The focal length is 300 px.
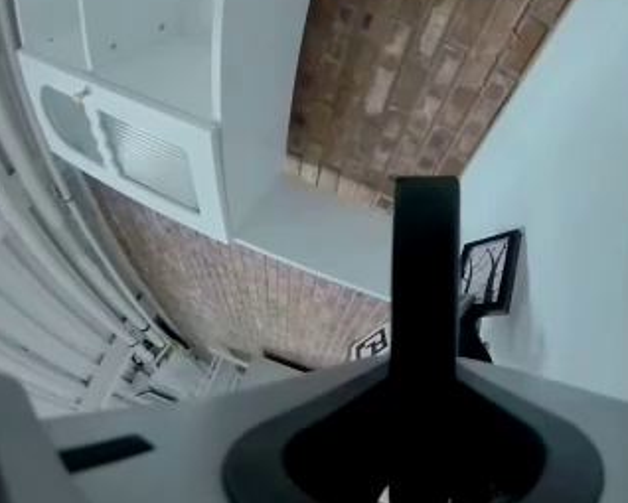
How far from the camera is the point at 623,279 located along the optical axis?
0.172 meters

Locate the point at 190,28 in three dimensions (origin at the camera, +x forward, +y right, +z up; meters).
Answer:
(0.582, -0.308, 0.465)

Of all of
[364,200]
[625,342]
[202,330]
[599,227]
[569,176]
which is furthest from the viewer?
[202,330]

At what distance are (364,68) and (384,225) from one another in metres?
0.379

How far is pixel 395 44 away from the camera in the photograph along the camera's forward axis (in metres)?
0.492

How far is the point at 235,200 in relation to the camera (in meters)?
0.612

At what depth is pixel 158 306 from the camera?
2839 millimetres

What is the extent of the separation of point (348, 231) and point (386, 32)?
44.6 cm

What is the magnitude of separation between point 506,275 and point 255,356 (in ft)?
8.758

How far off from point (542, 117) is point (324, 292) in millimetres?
1125

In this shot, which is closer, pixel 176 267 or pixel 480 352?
pixel 480 352

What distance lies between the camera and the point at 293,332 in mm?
1911

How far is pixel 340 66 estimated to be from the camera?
1.897 feet

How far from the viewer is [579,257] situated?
239 mm

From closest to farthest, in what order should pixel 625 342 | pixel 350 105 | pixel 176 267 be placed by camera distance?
pixel 625 342
pixel 350 105
pixel 176 267

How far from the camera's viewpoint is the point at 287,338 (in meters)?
2.042

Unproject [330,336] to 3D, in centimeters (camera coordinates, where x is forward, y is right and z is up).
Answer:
(176.0, 8.2, -49.1)

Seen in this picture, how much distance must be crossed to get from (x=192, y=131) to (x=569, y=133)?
1.869 ft

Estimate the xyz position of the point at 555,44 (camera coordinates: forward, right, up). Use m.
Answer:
(0.295, 0.354, 0.333)

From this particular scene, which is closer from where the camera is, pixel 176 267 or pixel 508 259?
pixel 508 259

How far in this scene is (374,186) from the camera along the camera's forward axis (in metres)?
0.795

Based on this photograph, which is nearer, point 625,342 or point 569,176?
point 625,342

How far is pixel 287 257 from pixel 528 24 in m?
0.665
